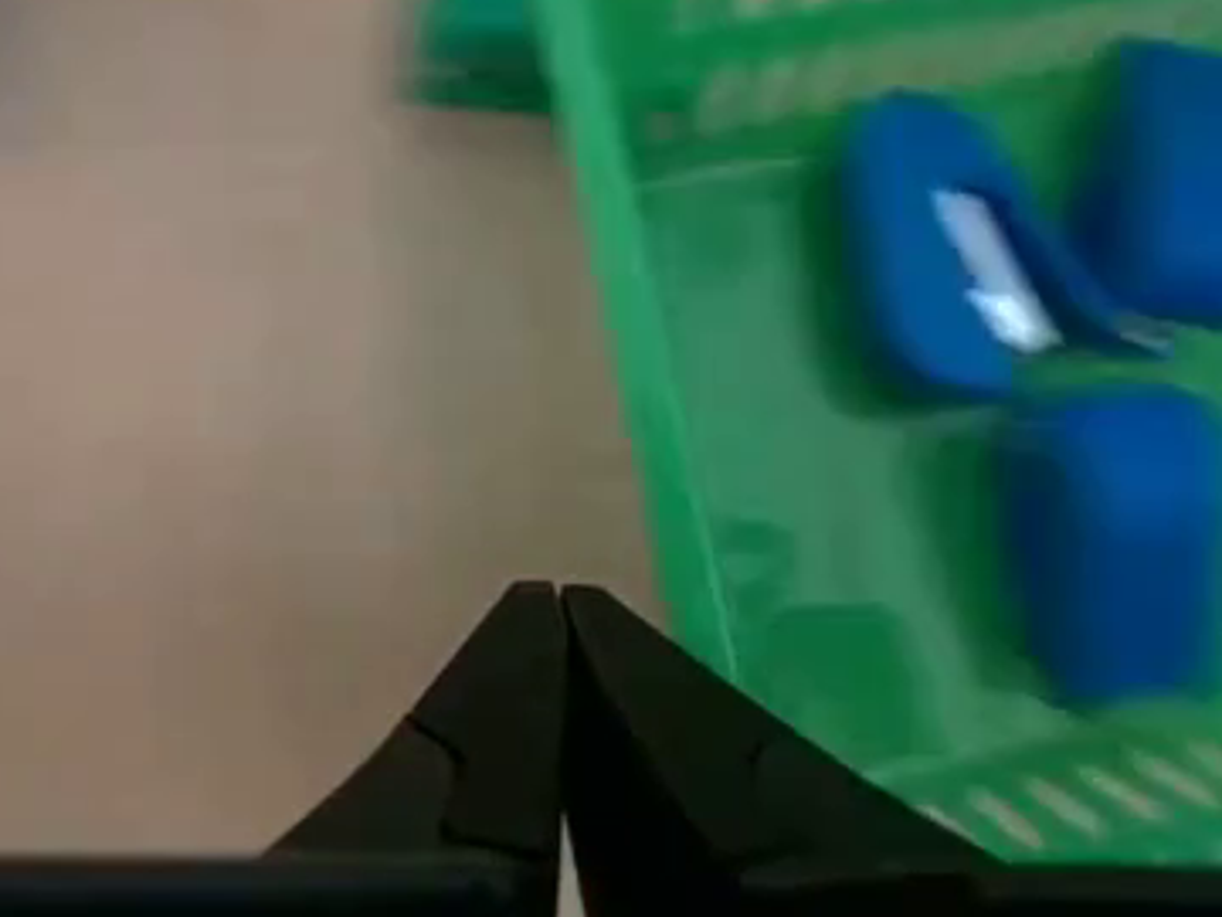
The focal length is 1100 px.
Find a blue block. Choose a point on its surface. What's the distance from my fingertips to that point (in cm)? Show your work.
Where the fingertips would meet: pixel (572, 643), depth ≈ 10.9 cm
Blue block: pixel (1121, 456), depth ≈ 13.1 cm
Ahead = object depth − fingertip depth = 13.1 − 10.9 = 2.2 cm
Right of the fingertips ≈ 6.8 cm
Down from the fingertips ≈ -1.8 cm
Straight-line distance = √(ahead² + right² + down²) = √(2.2² + 6.8² + (-1.8)²) = 7.4 cm
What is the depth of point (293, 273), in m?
0.141
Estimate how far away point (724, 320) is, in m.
0.146
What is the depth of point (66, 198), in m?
0.136
